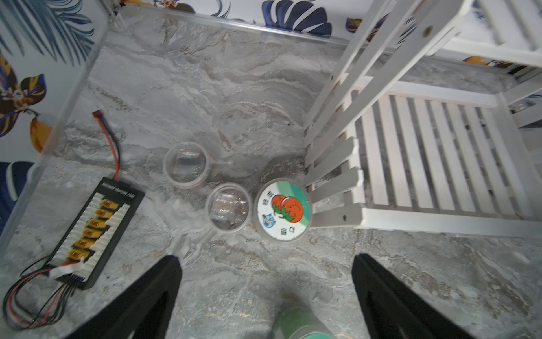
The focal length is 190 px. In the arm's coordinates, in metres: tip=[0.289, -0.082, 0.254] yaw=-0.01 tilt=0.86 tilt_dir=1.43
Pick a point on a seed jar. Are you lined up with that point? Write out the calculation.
Seed jar: at (282, 211)
Going straight down, the gripper lands at: (245, 248)
Offset right in the image ≈ 0.046 m
Offset up in the image ≈ 0.046 m
Image right, in the arm's axes = (cos(yaw), sin(yaw)) = (cos(-0.01), sin(-0.01)) = (1.000, -0.010)
Image up, in the arm's axes = (-sin(yaw), cos(yaw)) = (0.010, 1.000)
Move = offset right · image right + offset up · image up = 0.046 · (1.000, -0.010) + 0.046 · (0.010, 1.000) = (0.046, 0.046) m
New position = tip + move = (0.289, -0.082) + (0.046, 0.046) = (0.335, -0.036) m
Distance to move = √(0.046² + 0.046²) = 0.065 m
Lined up (within 0.02 m)? 0.065 ≥ 0.02, so no
